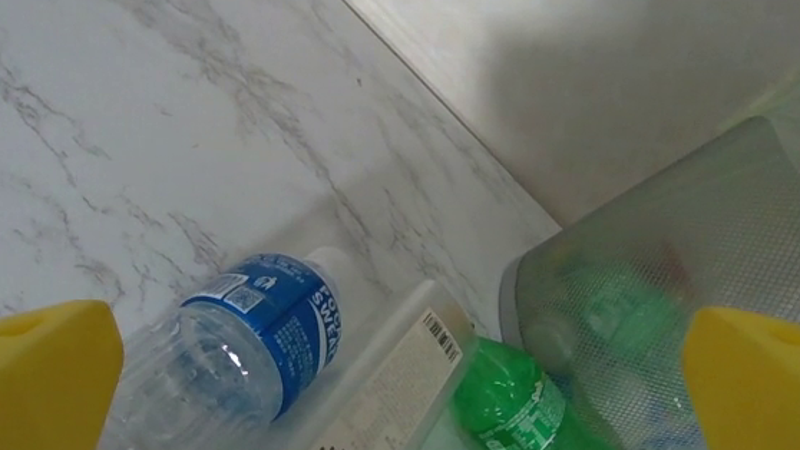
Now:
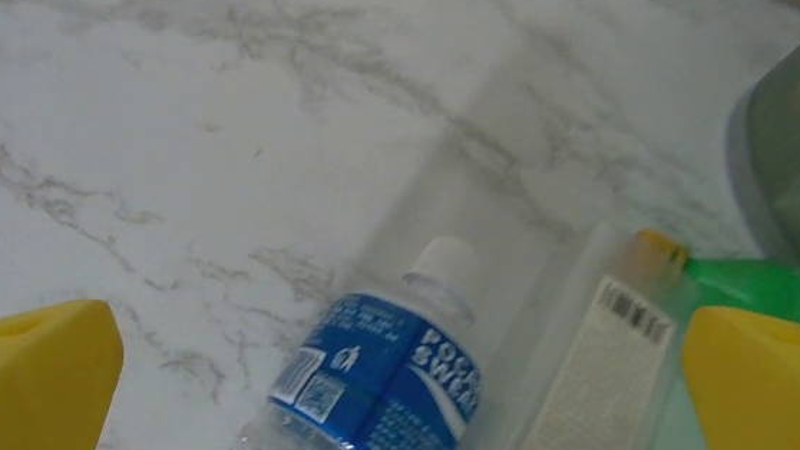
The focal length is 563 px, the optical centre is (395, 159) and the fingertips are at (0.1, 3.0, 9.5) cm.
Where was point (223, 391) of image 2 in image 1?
[120, 305]
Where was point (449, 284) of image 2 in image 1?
[331, 274]
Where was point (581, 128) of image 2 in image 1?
[415, 233]
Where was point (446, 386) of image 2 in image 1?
[326, 325]
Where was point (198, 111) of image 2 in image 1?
[159, 96]
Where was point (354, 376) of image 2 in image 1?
[272, 293]
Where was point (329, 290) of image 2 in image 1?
[220, 264]
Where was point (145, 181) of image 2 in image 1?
[104, 125]
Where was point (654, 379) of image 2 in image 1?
[445, 381]
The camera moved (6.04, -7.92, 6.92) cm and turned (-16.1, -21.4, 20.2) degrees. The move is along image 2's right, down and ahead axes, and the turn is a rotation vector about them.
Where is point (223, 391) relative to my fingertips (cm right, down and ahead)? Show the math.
In image 1: (120, 305)
Lens distortion: small
Corrected for the turn = (120, 305) rotated by (16.1, 21.4, -20.2) degrees = (384, 180)
Shift in y = 180 - 391 = -211 px
Pixels from centre = 180 - 159 = 21 px
Depth = (focal length * move down - pixels from centre * move ahead) / shift = (563 * (-7.92) - 21 * 6.92) / (-211) = (-4458.96 - 145.32) / (-211) = -4604.28 / (-211) = 21.8 cm
Right of the camera = (x - centre x) * depth / focal length = (223 - 395) * 21.8 / 563 = -6.7 cm
Down from the camera = (y - centre y) * depth / focal length = (391 - 159) * 21.8 / 563 = 9.0 cm
Offset = (right, down, depth) - fingertips = (-6.7, 9.0, 21.8) - (0.1, 3.0, 9.5) = (-6.8, 6.0, 12.3) cm
Is that point where the fingertips would close? no
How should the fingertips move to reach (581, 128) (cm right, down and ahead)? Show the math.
In image 1: (415, 233)
Lens distortion: small
Corrected for the turn = (415, 233) rotated by (16.1, 21.4, -20.2) degrees = (635, 22)
Shift in y = 22 - 128 = -106 px
Pixels from centre = 22 - 159 = -137 px
Depth = (focal length * move down - pixels from centre * move ahead) / shift = (563 * (-7.92) - (-137) * 6.92) / (-106) = (-4458.96 - (-948.04)) / (-106) = -3510.92 / (-106) = 33.1 cm
Right of the camera = (x - centre x) * depth / focal length = (581 - 395) * 33.1 / 563 = 10.9 cm
Down from the camera = (y - centre y) * depth / focal length = (128 - 159) * 33.1 / 563 = -1.8 cm
Offset = (right, down, depth) - fingertips = (10.9, -1.8, 33.1) - (0.1, 3.0, 9.5) = (10.8, -4.8, 23.6) cm
Is that point where the fingertips would close? no
